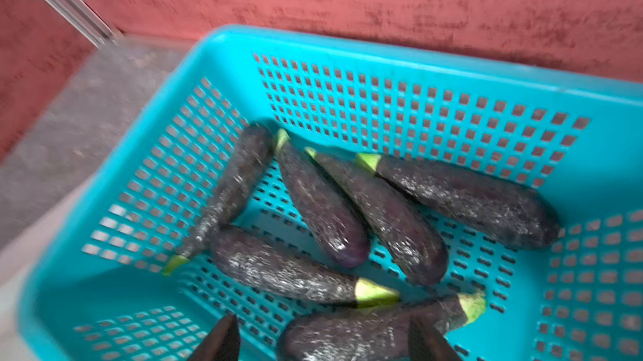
**If the gripper sweeps from the far left of the camera view to the far right, does it pass the dark purple wrinkled eggplant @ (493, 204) after or before passing its current position?
Options: before | after**
after

**If you counted objects on each side of the photo's vertical midline, which side's count, right or left, would include the dark purple wrinkled eggplant?
Options: left | right**
right

**If the teal basket @ (591, 346) were shoved to the left across the picture, would it head toward the edge or the middle?
Options: the middle | the edge**
the middle

